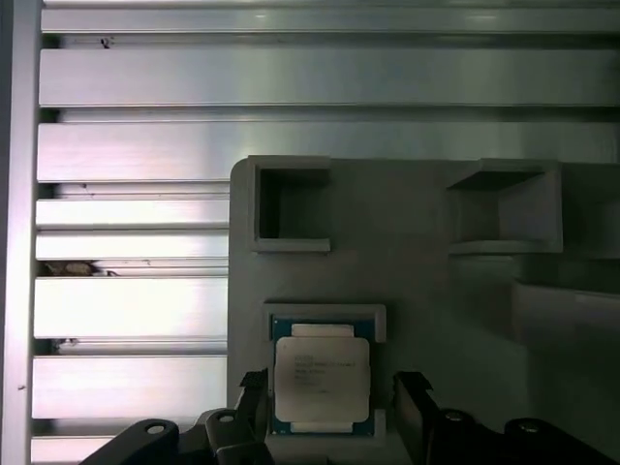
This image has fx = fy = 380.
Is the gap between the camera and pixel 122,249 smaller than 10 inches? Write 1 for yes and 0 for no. 1
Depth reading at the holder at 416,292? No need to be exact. approx. 7 inches
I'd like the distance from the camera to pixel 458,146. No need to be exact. approx. 8 inches
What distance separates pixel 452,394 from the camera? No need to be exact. approx. 7 inches
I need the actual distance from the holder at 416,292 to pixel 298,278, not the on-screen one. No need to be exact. approx. 2 inches
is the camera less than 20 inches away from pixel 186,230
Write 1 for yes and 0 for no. 1
